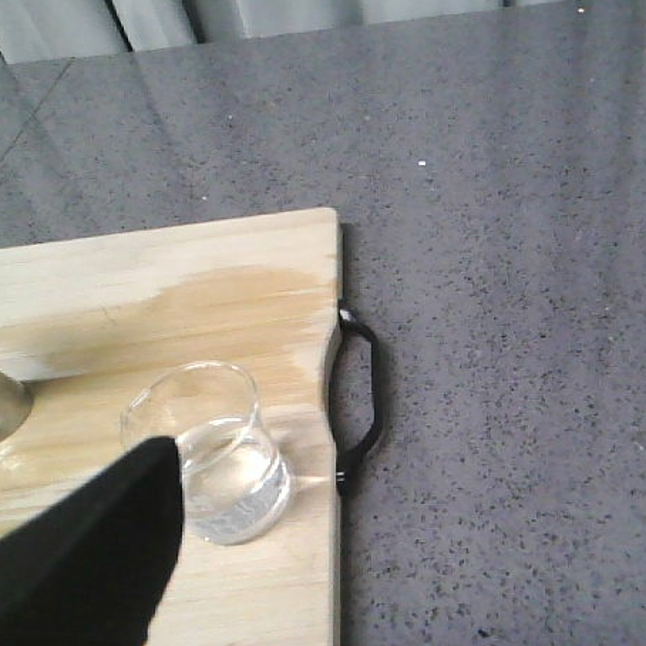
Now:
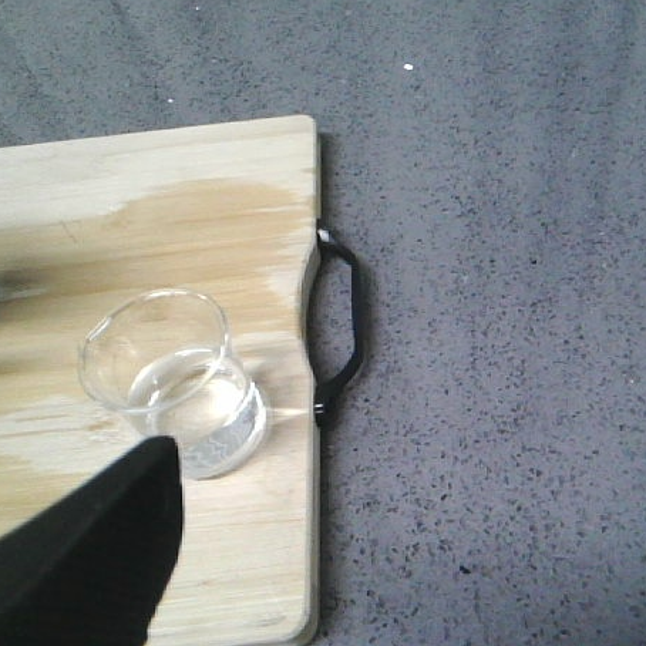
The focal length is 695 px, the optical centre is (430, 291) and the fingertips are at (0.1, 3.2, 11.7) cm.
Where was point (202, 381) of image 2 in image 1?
[231, 449]
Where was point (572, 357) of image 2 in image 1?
[583, 425]
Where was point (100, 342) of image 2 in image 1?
[140, 411]
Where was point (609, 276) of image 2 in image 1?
[616, 348]
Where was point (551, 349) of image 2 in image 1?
[562, 418]
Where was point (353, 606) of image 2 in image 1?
out of view
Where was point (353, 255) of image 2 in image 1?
[372, 332]
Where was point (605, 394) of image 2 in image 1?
[616, 460]
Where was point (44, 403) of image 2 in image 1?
[82, 475]
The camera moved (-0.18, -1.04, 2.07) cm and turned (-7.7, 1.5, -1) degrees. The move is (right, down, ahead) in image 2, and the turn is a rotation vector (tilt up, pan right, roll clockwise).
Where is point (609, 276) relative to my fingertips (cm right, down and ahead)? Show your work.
Match in image 1: (616, 348)
Lens distortion: small
Without the rotation = (616, 348) rotated by (7.7, -1.5, 1) degrees = (596, 257)
Disparity in y = 257 − 276 = -19 px
Pixels from centre = 257 − 291 = -34 px
Depth = (focal length × move down − pixels from centre × move ahead) / disparity = (695 × (-1.04) − (-34) × 2.07) / (-19) = (-722.8 − (-70.38)) / (-19) = -652.42 / (-19) = 34.3 cm
Right of the camera = (x − centre x) × depth / focal length = (609 − 430) × 34.3 / 695 = 8.8 cm
Down from the camera = (y − centre y) × depth / focal length = (276 − 291) × 34.3 / 695 = -0.7 cm
From the fingertips = (right, down, depth) − fingertips = (8.8, -0.7, 34.3) − (0.1, 3.2, 11.7) = (8.7, -3.9, 22.6) cm
Between the fingers? no
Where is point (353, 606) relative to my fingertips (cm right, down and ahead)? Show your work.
Match in image 1: out of view, so can't triangulate
Depth by eye ≈ 25.0 cm
Right of the camera = (x − centre x) × depth / focal length = (353 − 430) × 25.0 / 695 = -2.8 cm
Down from the camera = (y − centre y) × depth / focal length = (606 − 291) × 25.0 / 695 = 11.3 cm
From the fingertips = (right, down, depth) − fingertips = (-2.8, 11.3, 25.0) − (0.1, 3.2, 11.7) = (-2.9, 8.1, 13.3) cm
Between the fingers? no
